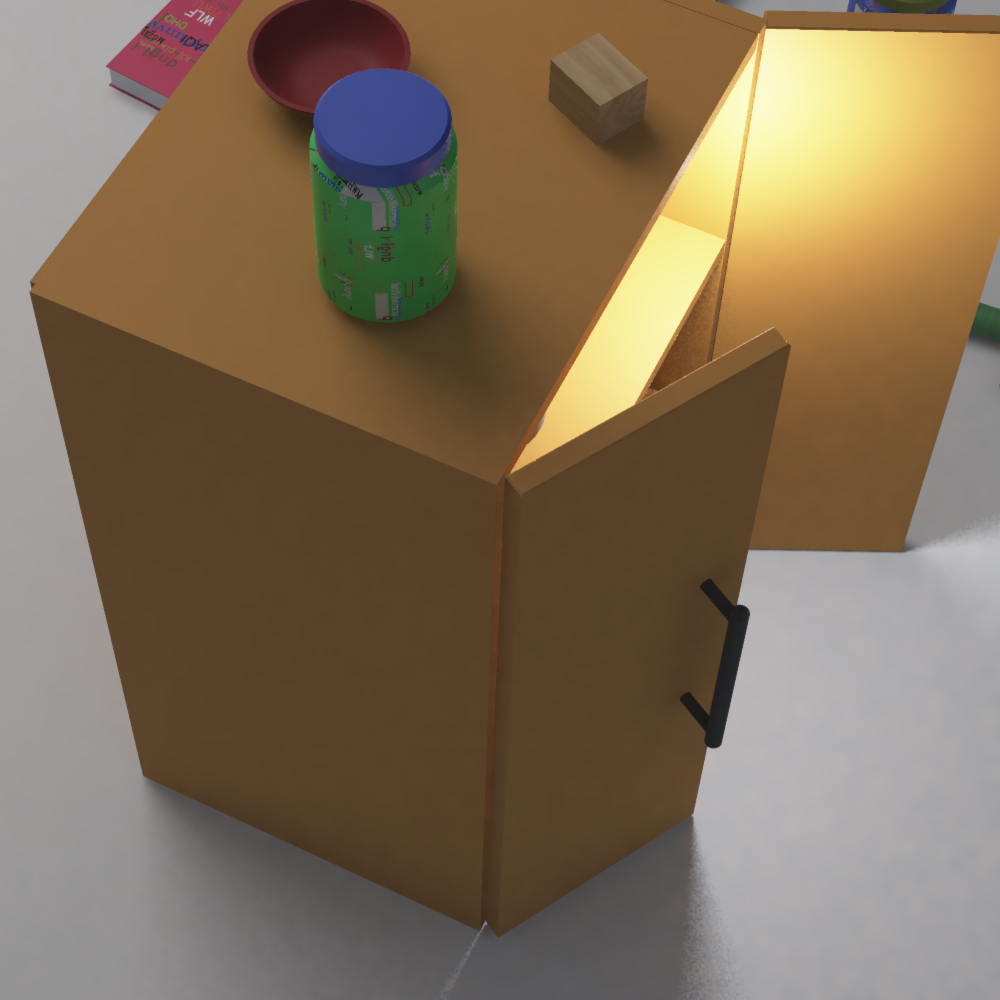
How far off is the block at (597, 89) from whoever took this picture? Use feet. Round it. Reply in plain English.
Answer:
Estimated at 4 ft.
What is the distance between the camera and point (129, 925)? Use feet. Round it. Reply in plain English.
Answer:
Estimated at 5 ft.
At what distance from the camera does the jar at (384, 194) appear? Use feet. Round it. Reply in plain English.
Answer:
Around 4 ft.
Let me know whether point (237, 744) is farther from the camera than 2 ft. Write 1 for yes and 0 for no.
Answer:
1
